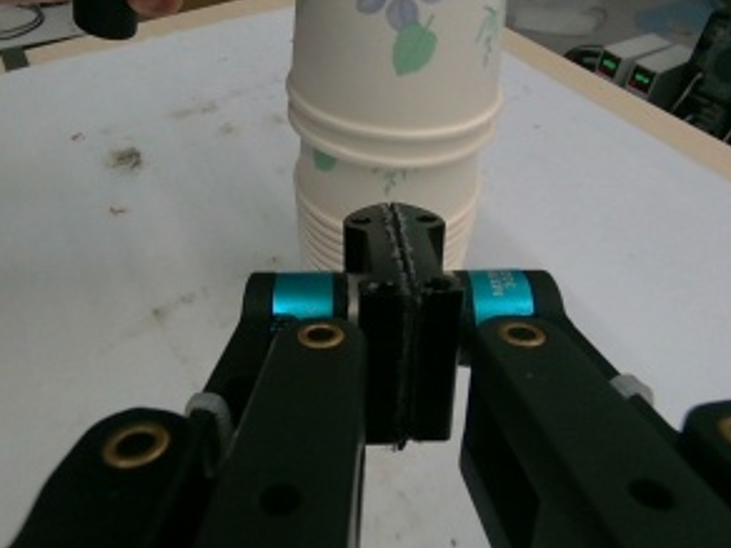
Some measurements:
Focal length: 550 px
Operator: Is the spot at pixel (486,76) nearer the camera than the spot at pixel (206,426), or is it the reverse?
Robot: The spot at pixel (206,426).
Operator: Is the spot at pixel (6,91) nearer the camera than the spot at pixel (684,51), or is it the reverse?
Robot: The spot at pixel (6,91).
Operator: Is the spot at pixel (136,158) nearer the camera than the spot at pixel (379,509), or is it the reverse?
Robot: The spot at pixel (379,509).
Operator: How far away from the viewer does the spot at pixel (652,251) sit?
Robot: 324 millimeters.
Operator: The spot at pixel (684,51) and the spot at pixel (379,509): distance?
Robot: 1828 millimeters.
